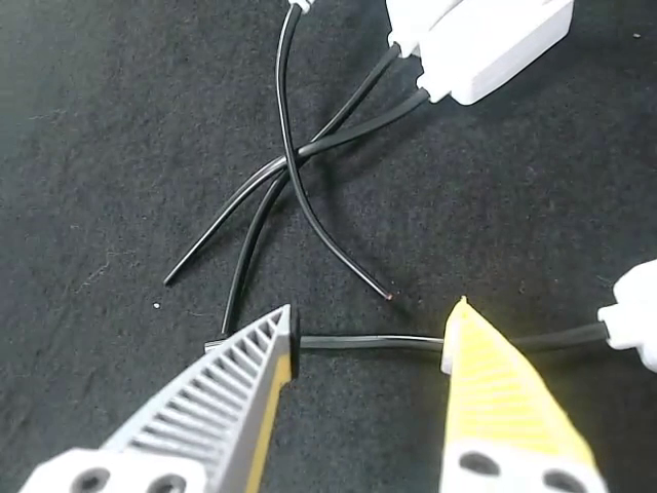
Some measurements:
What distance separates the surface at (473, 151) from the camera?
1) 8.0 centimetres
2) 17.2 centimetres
2
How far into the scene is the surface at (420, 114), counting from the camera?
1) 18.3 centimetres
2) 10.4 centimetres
1
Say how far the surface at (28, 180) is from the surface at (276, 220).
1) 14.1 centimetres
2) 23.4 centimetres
1
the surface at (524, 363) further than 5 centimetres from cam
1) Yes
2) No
1
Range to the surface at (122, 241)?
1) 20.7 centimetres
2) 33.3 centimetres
1
